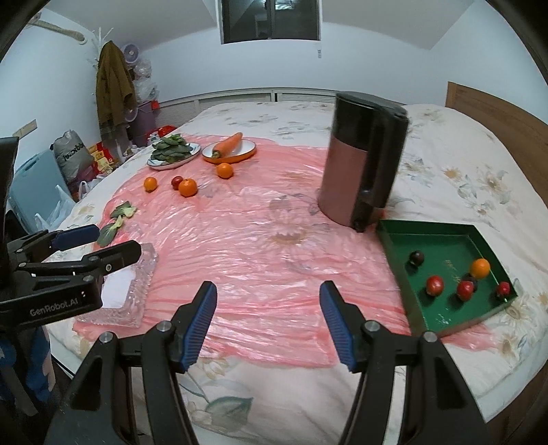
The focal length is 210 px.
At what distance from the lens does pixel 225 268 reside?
0.953 ft

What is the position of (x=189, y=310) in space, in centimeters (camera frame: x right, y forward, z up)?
(-3.6, 8.8, -3.8)

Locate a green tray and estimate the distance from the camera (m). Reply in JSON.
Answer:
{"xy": [442, 243], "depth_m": 0.321}

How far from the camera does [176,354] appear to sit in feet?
0.207

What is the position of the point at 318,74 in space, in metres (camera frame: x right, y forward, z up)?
(0.464, 1.529, 1.437)

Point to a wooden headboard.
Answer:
(497, 113)

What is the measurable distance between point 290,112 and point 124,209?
3.324 ft

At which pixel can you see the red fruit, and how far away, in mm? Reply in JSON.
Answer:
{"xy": [177, 181], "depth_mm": 469}

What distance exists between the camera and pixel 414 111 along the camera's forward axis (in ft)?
2.753

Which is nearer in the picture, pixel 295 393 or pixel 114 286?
pixel 295 393

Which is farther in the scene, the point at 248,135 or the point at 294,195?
the point at 248,135

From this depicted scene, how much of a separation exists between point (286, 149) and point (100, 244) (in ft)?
1.851

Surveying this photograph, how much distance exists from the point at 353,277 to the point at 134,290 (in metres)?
0.306

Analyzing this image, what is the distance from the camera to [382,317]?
0.214 meters

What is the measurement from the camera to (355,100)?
25.3 centimetres

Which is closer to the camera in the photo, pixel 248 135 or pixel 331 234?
pixel 331 234

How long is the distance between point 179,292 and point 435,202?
594 mm

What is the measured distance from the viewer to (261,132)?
77.3cm

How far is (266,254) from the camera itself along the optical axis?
313 millimetres

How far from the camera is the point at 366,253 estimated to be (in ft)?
1.014
